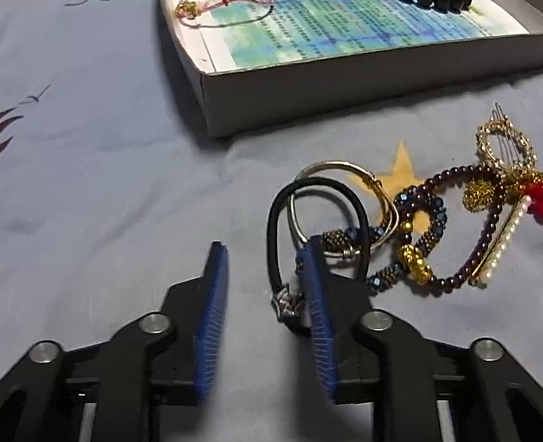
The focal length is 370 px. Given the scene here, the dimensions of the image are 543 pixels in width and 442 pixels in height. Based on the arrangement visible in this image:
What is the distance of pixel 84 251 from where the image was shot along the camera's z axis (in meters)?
0.129

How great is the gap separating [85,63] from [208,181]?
0.122m

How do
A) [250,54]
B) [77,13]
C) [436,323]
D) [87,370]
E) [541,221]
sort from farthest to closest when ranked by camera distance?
[77,13], [250,54], [541,221], [436,323], [87,370]

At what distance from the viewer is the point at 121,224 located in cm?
13.8

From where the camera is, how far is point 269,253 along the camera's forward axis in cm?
14.1

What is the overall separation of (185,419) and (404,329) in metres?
0.081

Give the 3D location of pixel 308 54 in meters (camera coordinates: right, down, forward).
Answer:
(0.022, -0.096, 0.200)

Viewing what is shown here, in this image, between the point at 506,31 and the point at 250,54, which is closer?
the point at 250,54

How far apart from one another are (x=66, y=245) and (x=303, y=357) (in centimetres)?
9.8

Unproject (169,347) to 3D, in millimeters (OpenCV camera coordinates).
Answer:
(-22, 29, 77)

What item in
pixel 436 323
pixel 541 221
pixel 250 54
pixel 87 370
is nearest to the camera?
pixel 87 370

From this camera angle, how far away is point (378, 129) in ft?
0.568

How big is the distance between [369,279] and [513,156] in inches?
4.42

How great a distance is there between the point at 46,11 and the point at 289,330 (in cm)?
29.0

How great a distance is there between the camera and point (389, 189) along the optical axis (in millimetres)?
160

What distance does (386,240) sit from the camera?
5.75 inches

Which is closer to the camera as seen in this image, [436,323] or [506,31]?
[436,323]

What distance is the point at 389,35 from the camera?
0.715 ft

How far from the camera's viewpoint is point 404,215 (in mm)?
151

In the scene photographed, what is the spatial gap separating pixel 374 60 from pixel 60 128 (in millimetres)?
157

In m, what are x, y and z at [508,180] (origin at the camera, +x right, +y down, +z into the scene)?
(0.122, -0.016, 0.163)

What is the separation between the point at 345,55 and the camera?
146mm
